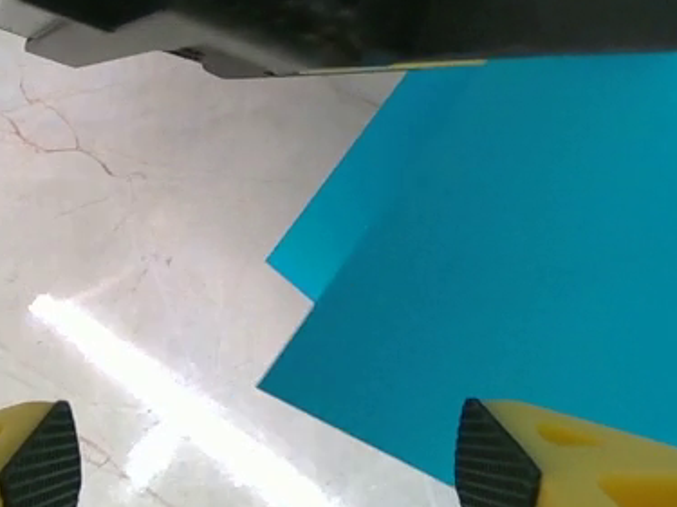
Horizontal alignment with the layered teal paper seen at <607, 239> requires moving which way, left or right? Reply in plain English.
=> Right, that's it.
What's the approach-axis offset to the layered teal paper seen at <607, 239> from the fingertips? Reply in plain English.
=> 0.053 metres in the pointing direction.
